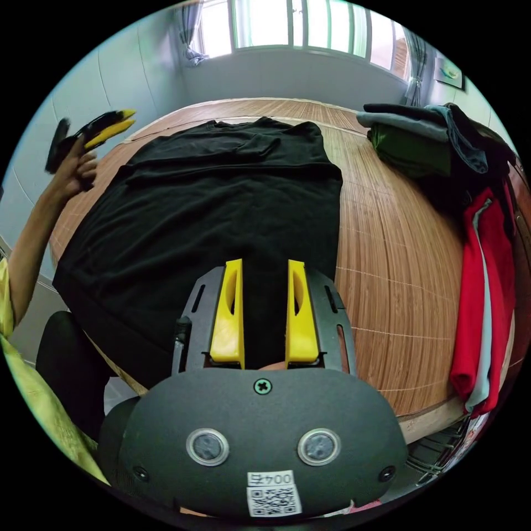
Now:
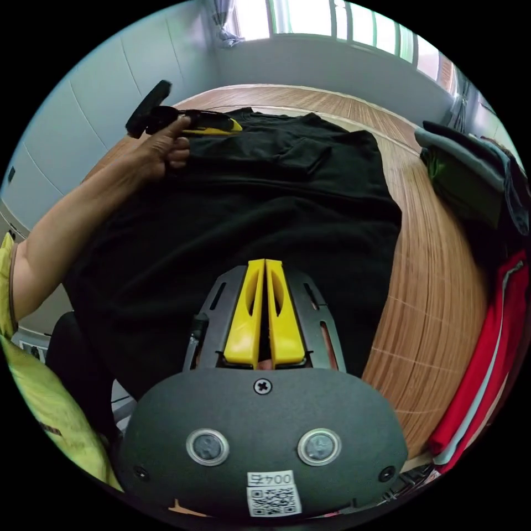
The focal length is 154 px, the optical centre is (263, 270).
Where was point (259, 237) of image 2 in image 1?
[224, 200]
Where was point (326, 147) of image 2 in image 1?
[276, 139]
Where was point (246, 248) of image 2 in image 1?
[214, 208]
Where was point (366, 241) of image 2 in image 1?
[311, 192]
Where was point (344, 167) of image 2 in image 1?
[290, 150]
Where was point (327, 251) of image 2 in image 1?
[279, 201]
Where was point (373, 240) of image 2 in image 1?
[317, 191]
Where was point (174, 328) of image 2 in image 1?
[155, 277]
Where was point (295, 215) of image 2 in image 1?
[251, 183]
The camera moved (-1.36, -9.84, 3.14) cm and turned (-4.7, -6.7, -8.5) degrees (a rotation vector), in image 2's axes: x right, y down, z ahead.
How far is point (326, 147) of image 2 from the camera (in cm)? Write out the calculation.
Same point in image 1: (276, 139)
Lens distortion: too large to triangulate
Depth by eye ≈ 24.7 cm
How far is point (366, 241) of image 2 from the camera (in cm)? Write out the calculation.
Same point in image 1: (311, 192)
Lens distortion: too large to triangulate
Depth by eye ≈ 18.9 cm
